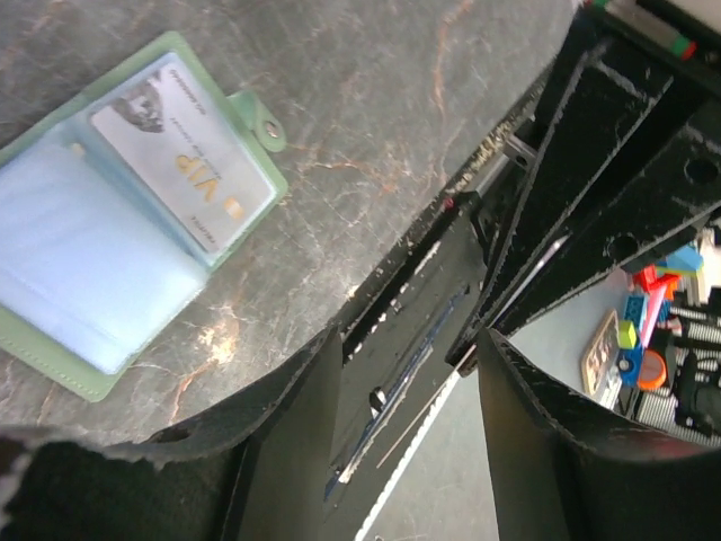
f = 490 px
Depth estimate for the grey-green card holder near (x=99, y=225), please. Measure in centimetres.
approximately 23.6 centimetres
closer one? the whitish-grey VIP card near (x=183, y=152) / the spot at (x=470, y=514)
the whitish-grey VIP card near (x=183, y=152)
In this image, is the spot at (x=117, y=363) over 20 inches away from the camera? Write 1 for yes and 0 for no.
0
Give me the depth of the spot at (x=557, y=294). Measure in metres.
approximately 0.154 metres
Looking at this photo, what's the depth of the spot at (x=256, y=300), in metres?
approximately 0.308 metres
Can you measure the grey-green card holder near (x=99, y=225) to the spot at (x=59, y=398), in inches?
approximately 3.2 inches
